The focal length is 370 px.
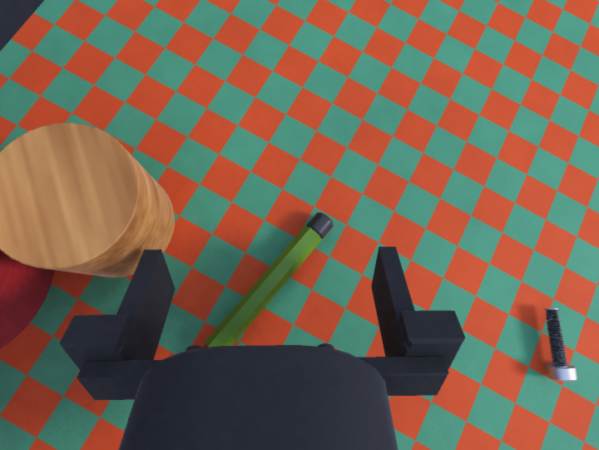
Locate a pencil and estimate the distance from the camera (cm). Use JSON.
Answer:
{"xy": [270, 282], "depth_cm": 16.2}

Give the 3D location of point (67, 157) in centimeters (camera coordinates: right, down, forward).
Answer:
(-7.8, -2.3, 12.5)

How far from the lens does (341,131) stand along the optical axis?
0.621 feet

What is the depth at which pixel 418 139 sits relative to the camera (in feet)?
0.63

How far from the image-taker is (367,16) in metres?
0.20

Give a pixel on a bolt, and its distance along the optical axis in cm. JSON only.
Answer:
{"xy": [557, 350], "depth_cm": 16.9}

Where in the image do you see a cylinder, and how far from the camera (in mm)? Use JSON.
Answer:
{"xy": [79, 202], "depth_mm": 122}

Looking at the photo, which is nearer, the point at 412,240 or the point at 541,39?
the point at 412,240

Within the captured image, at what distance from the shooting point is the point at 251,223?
176 mm

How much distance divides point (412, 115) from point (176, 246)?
137 millimetres

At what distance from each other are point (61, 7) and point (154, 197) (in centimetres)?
13.0

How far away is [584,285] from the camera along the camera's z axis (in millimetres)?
184

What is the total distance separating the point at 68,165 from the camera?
0.12 meters

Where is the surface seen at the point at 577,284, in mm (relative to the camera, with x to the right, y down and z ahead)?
(139, 30, 184)

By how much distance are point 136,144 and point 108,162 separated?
0.190ft

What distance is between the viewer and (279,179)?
181mm

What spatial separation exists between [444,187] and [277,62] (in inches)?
4.28

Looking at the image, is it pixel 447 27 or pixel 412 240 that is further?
pixel 447 27

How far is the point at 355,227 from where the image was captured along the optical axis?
18.0cm
